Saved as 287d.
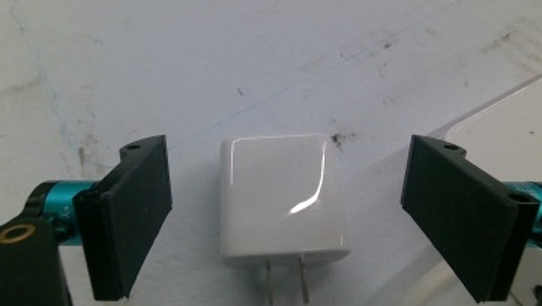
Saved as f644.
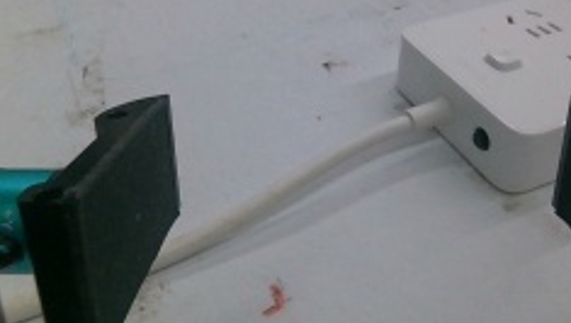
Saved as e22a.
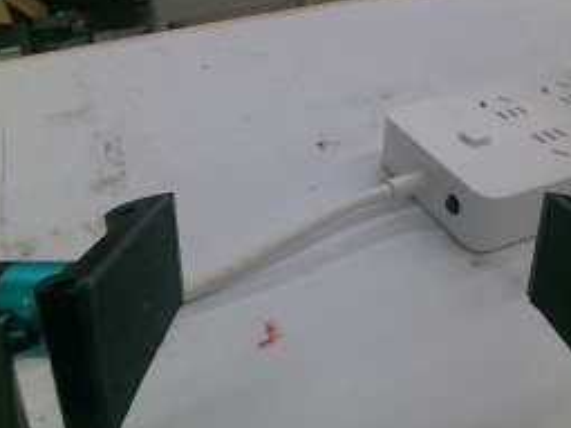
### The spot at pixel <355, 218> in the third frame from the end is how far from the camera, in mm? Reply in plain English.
I'd say 148 millimetres.

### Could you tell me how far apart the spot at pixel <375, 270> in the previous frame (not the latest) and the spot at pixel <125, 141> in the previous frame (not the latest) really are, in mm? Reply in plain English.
Estimated: 116 millimetres.

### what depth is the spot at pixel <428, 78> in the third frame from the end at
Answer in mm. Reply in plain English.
I'd estimate 188 millimetres.

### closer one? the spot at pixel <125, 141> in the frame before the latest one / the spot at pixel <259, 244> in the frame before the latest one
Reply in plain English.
The spot at pixel <125, 141> in the frame before the latest one.

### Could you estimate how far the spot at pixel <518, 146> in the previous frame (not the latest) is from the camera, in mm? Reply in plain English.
181 millimetres.

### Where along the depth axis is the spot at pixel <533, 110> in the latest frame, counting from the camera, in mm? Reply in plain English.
About 241 millimetres.

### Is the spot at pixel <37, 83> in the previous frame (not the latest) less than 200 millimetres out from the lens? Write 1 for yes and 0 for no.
0

